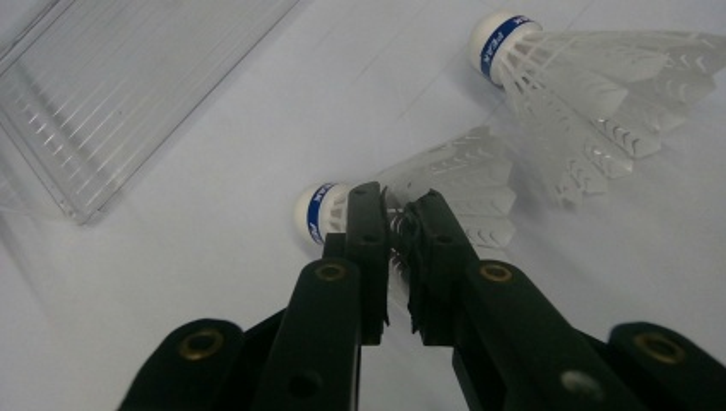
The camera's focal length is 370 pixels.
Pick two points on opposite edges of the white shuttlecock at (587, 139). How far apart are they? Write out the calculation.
Physical size ≈ 6.0 cm
Opposite edges: (582, 198), (599, 33)
Size in the image = √((599 - 582)² + (198 - 33)²) = 166 px
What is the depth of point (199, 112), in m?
0.193
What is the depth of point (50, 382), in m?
0.173
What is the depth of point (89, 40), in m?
0.220
